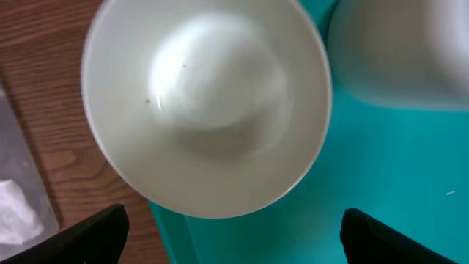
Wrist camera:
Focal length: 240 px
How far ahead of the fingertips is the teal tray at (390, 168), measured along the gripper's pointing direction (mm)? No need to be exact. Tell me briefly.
52 millimetres ahead.
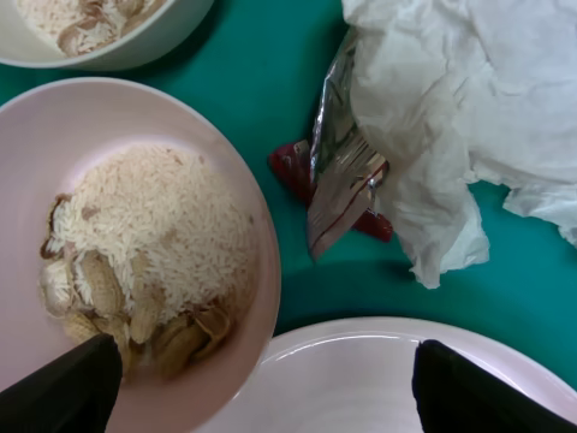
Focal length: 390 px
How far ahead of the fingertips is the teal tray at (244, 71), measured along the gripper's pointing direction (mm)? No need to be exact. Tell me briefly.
97 millimetres ahead.
